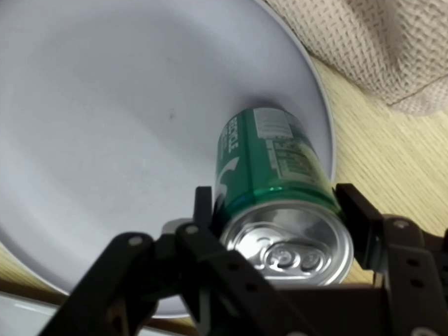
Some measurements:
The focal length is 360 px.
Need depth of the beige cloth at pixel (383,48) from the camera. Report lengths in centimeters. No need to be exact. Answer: 19 centimeters
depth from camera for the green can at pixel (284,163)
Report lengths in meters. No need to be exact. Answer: 0.15 meters
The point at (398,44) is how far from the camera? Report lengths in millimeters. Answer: 180 millimeters
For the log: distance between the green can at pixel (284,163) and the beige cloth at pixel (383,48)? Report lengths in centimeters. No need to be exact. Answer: 9 centimeters
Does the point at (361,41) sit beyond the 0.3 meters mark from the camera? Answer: no
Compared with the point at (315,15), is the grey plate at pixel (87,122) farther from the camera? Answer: yes
